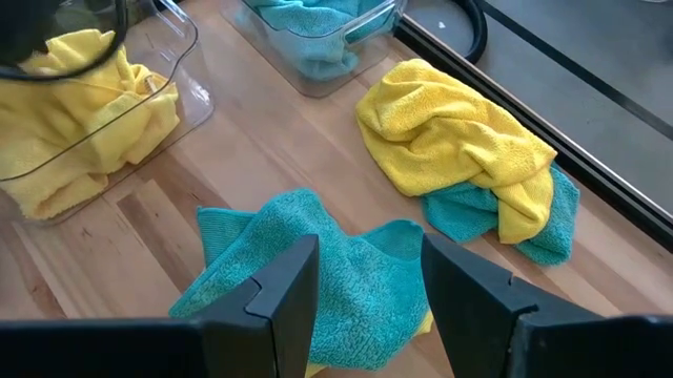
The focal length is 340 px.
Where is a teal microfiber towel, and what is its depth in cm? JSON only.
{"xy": [372, 302], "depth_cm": 29.0}
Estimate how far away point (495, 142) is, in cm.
34.7
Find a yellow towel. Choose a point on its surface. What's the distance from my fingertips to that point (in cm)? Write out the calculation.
Where the fingertips would meet: at (375, 247), depth ≈ 10.9 cm
Yellow towel: at (445, 140), depth ≈ 36.9 cm
Forward = object depth - fingertip depth = 36.9 - 10.9 = 26.0 cm
Right of the fingertips ≈ 10.1 cm
Down from the fingertips ≈ -7.2 cm
Total distance = √(forward² + right² + down²) = √(26.0² + 10.1² + (-7.2)²) = 28.8 cm
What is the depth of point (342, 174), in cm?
38.9
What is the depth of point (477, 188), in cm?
35.6
